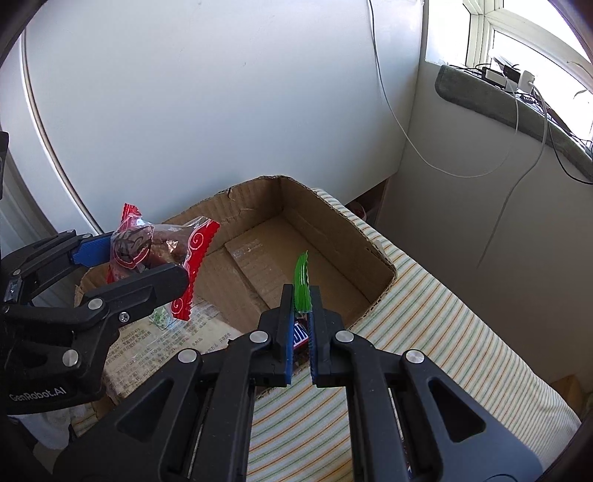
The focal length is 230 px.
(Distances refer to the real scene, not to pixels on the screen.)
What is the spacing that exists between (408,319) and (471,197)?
0.400 m

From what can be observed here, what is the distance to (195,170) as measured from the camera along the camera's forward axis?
22.6cm

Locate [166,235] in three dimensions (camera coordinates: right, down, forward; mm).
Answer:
(-65, 1, 100)

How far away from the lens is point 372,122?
1.223ft

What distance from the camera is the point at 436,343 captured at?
16.6cm

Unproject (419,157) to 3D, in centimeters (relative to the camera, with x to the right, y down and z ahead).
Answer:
(30.1, -19.0, 48.6)

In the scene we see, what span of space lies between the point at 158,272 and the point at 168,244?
0.062 feet

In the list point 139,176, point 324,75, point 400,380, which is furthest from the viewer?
point 324,75

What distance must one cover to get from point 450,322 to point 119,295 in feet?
0.845

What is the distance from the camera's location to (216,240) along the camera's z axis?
240mm

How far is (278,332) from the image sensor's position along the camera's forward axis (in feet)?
0.271

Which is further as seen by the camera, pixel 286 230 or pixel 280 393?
pixel 286 230

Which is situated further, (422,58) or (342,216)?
(422,58)

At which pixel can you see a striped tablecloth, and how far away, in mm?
[426,334], 175 mm

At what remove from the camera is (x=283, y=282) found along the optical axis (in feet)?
0.707

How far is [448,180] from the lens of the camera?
44.4 cm

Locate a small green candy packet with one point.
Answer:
[301,274]

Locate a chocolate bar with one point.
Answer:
(300, 336)

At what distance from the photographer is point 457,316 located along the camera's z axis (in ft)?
0.592

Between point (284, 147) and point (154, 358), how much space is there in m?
0.277
